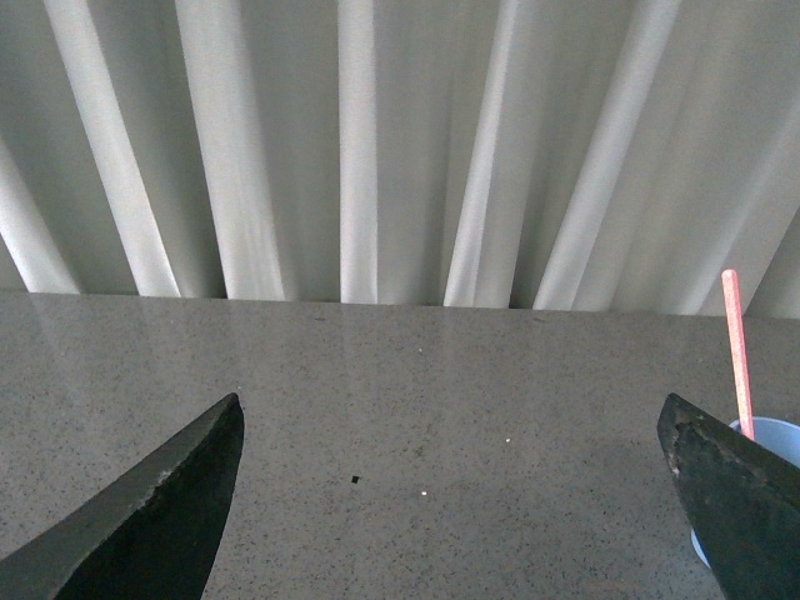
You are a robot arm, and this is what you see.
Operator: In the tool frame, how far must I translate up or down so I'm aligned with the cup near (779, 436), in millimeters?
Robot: 177 down
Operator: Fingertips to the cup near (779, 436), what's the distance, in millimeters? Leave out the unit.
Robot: 352
